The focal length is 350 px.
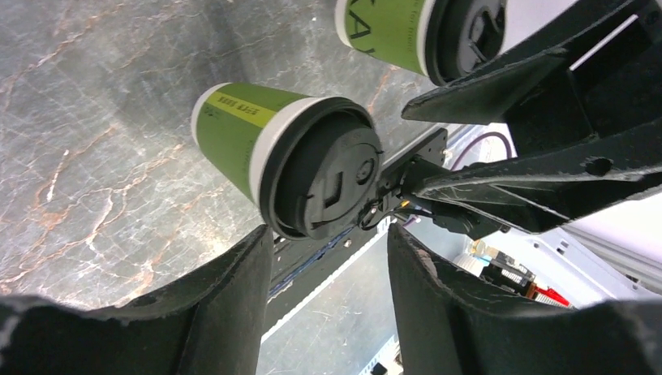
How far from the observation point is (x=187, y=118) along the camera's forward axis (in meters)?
0.25

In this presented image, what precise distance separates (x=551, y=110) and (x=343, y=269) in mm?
349

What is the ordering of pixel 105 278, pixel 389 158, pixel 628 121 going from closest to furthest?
pixel 628 121 < pixel 105 278 < pixel 389 158

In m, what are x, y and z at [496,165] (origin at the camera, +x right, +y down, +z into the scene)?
(0.082, -0.011, 0.172)

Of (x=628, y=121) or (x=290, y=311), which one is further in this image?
(x=290, y=311)

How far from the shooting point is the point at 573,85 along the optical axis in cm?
18.9

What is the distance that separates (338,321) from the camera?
0.55 meters

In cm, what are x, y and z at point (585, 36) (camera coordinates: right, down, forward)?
(12.4, -7.4, 16.8)

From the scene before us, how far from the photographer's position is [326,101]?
18.5 cm

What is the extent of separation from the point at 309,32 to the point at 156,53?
0.13 metres

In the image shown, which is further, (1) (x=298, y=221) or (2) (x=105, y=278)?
(2) (x=105, y=278)

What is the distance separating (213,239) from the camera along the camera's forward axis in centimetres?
31.1

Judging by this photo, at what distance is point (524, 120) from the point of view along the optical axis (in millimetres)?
219

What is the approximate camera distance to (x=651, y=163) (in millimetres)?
138

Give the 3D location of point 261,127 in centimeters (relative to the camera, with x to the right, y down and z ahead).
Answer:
(-3.7, -3.2, 18.7)

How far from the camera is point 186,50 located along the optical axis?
0.23 m

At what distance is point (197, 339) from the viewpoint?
0.207 feet

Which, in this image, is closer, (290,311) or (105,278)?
(105,278)

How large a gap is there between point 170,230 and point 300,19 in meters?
0.20

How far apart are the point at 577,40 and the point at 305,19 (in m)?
0.20

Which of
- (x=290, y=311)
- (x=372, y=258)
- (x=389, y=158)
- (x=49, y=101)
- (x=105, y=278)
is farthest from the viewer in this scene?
(x=372, y=258)

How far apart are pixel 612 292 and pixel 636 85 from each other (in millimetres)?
311

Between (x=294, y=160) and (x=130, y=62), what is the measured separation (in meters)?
0.12
